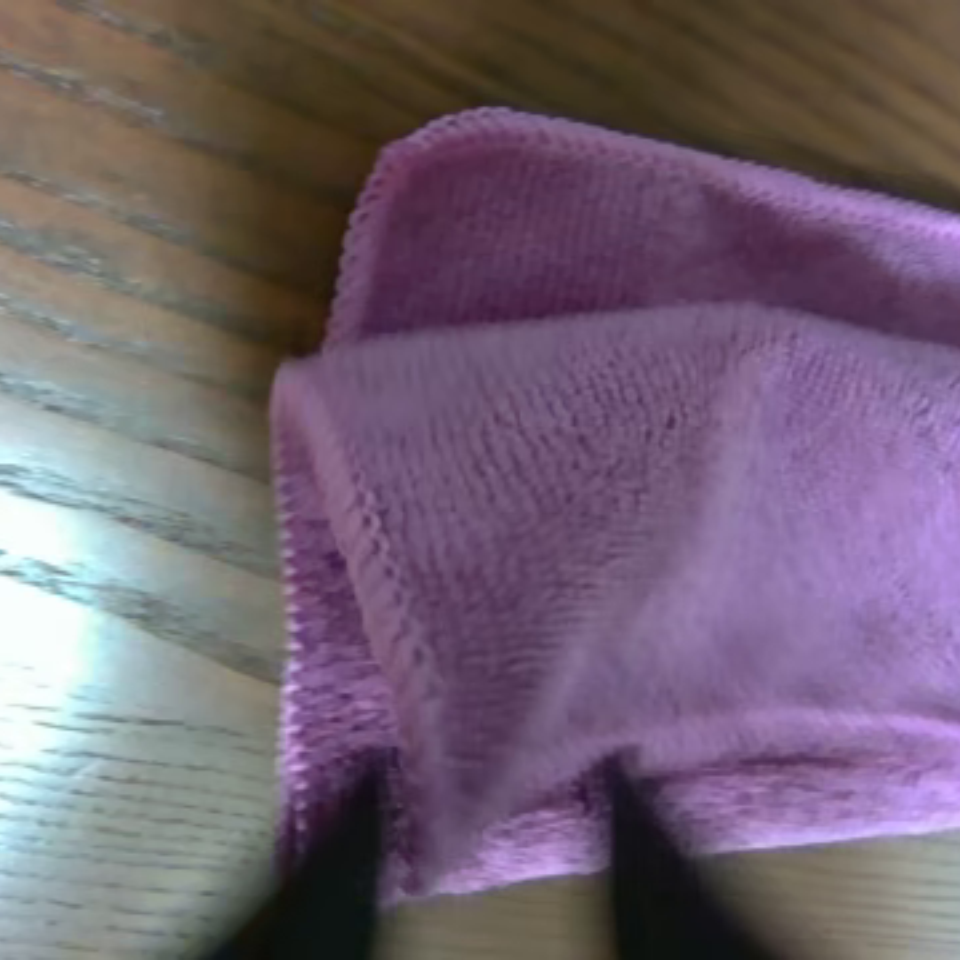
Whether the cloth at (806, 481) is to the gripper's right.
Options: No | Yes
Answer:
Yes
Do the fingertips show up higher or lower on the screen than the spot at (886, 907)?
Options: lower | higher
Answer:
higher
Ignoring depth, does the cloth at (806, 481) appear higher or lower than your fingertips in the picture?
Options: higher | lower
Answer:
higher
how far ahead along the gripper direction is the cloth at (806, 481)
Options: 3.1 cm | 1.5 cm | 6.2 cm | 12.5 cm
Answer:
6.2 cm
